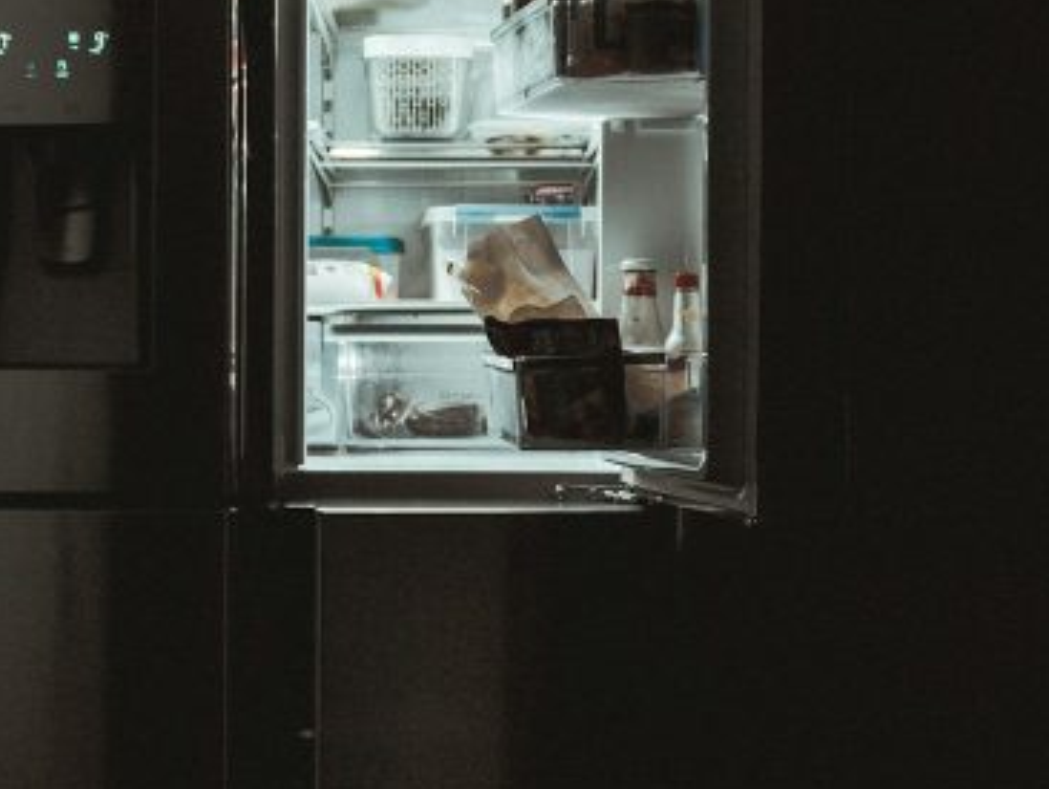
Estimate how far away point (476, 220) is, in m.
2.381
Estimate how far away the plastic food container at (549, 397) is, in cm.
191.0
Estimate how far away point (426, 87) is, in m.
2.289
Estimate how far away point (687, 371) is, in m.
1.986
